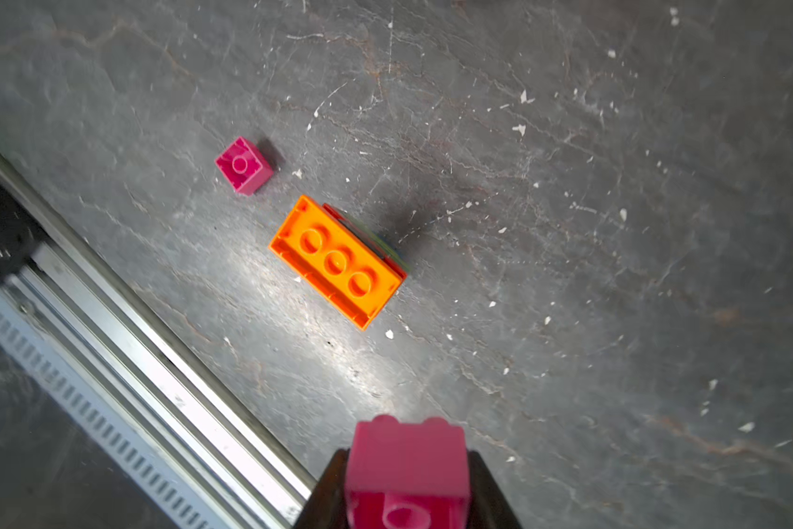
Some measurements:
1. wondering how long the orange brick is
7 centimeters
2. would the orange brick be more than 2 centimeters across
Yes
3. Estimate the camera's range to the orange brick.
16 centimeters
